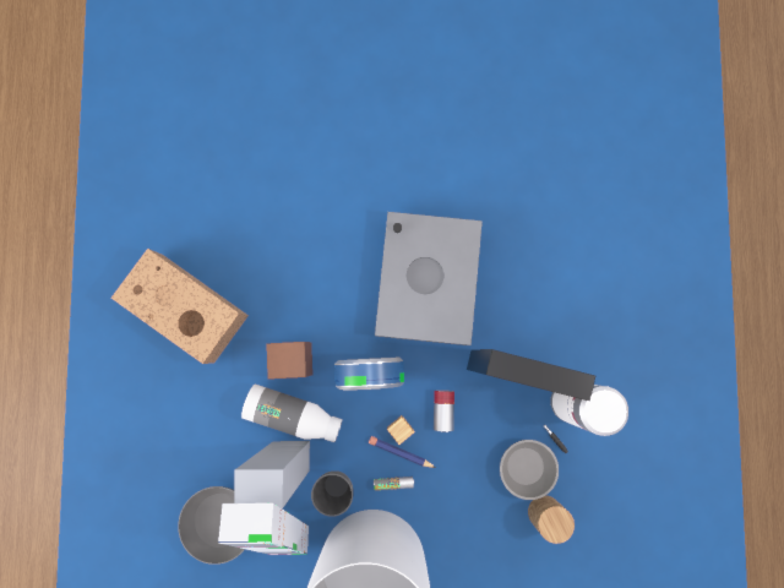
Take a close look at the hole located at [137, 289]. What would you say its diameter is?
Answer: 12 mm.
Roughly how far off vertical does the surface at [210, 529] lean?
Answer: 90°.
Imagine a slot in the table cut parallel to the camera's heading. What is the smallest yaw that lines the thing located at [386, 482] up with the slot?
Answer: 89°.
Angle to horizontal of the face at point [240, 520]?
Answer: 20°.
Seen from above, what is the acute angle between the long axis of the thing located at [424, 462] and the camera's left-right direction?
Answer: 23°.
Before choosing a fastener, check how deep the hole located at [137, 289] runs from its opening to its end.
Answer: 7 mm.
